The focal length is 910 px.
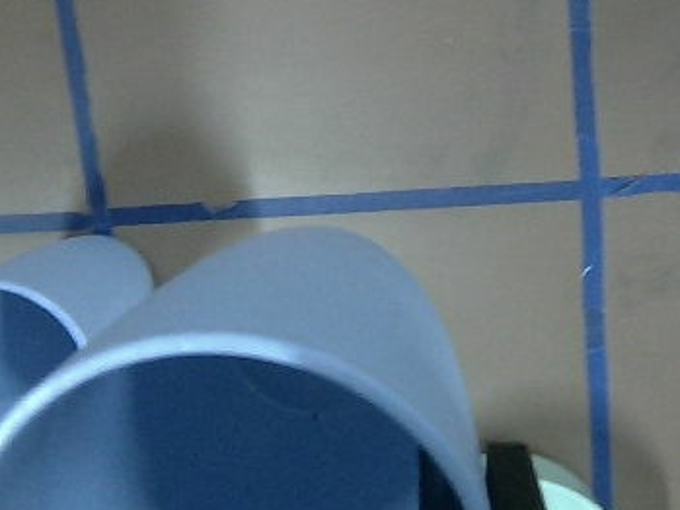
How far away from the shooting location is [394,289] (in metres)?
0.205

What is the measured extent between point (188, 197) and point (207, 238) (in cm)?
2.3

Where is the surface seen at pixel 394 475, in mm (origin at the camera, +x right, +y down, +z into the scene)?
(13, 50, 211)

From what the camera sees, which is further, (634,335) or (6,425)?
(634,335)

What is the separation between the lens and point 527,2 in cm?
40.2

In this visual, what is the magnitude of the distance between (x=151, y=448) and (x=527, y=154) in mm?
274

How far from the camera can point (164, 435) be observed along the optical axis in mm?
204

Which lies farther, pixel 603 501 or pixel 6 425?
pixel 603 501

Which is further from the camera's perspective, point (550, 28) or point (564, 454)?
point (564, 454)

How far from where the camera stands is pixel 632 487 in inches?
18.60

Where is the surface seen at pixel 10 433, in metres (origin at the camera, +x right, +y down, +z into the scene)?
(-0.047, 0.025, 0.136)

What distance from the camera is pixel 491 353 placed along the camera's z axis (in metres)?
0.460

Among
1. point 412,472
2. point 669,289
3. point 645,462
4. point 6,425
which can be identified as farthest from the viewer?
point 645,462

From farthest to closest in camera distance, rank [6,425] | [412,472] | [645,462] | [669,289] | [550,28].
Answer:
[645,462], [669,289], [550,28], [412,472], [6,425]

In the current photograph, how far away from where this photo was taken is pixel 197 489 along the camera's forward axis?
20.4cm

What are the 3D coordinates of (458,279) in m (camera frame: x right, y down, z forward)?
(0.059, 0.012, 0.449)

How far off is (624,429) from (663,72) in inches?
7.18

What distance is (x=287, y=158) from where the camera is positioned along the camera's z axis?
44.3cm

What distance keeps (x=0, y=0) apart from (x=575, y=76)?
276 millimetres

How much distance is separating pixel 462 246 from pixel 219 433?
0.806 feet

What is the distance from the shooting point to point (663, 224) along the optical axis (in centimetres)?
42.6

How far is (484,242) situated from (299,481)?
246mm

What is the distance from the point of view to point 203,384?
8.78 inches
